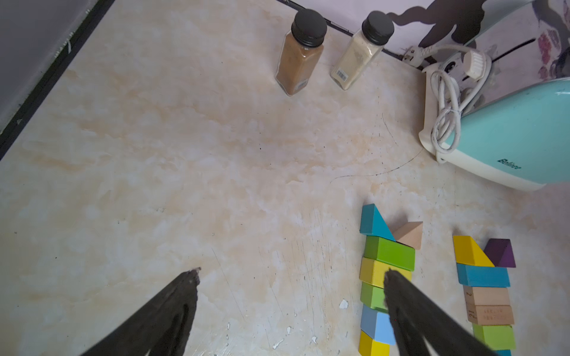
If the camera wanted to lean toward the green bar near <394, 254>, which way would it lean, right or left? Right
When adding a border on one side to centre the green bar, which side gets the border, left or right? Right
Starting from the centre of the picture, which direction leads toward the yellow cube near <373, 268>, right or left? Right
